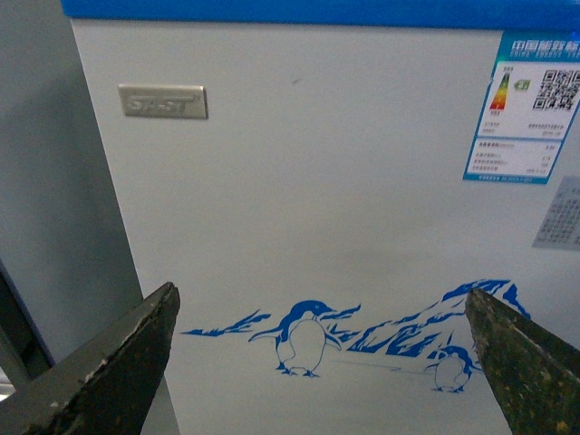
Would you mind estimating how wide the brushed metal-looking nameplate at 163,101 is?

Somewhere near 24 mm.

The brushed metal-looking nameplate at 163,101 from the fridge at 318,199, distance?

About 148 mm, straight-line.

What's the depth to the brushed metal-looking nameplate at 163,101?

Roughly 283 mm.

